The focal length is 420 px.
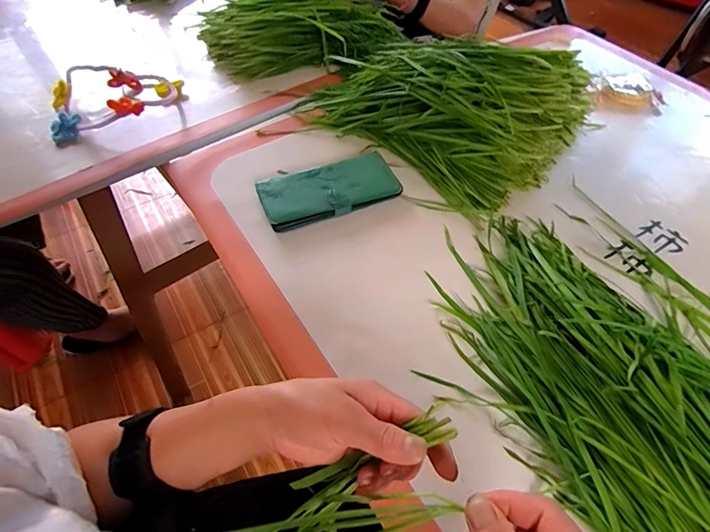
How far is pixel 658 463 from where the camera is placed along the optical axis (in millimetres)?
308

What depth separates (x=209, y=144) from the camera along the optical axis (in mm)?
574

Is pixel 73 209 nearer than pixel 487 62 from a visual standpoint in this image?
No

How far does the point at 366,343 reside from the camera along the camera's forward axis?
0.402 meters

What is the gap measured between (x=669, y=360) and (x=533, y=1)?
2660 mm

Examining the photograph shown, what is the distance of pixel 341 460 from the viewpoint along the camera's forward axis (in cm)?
30.7

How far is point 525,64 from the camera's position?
483 mm

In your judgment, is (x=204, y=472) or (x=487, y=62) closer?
(x=204, y=472)

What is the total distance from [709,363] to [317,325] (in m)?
0.340

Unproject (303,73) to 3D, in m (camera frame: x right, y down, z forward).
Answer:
(-0.083, -0.311, 0.683)

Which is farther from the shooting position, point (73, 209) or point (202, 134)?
point (73, 209)

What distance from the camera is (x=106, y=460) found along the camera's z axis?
324 mm

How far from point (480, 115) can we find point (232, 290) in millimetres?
928

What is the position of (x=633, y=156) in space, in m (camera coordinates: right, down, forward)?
(0.378, -0.149, 0.574)

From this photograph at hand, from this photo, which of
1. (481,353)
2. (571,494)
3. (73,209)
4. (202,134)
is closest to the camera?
(571,494)

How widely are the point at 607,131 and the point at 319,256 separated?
1.519 ft

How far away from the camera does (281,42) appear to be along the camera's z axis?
0.668m

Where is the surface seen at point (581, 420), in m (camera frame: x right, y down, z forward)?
(0.177, 0.121, 0.333)

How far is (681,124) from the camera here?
615 millimetres

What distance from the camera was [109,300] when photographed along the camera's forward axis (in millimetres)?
1236

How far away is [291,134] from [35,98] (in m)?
0.383

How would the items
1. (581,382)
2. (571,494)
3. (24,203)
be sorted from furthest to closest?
1. (24,203)
2. (581,382)
3. (571,494)

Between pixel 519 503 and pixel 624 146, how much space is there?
1.763 feet
